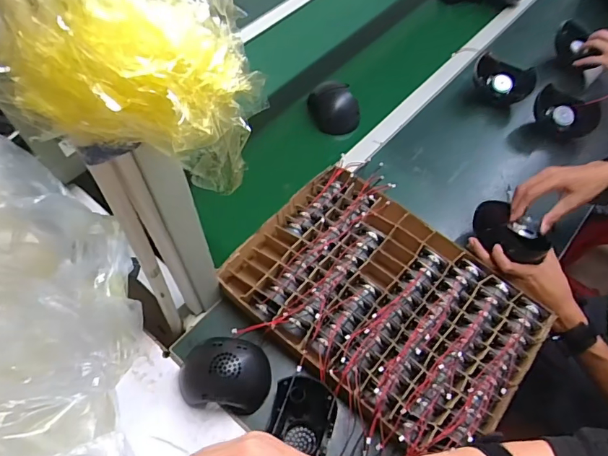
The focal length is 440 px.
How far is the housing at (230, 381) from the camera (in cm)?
63.8
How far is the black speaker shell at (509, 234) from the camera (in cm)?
75.4
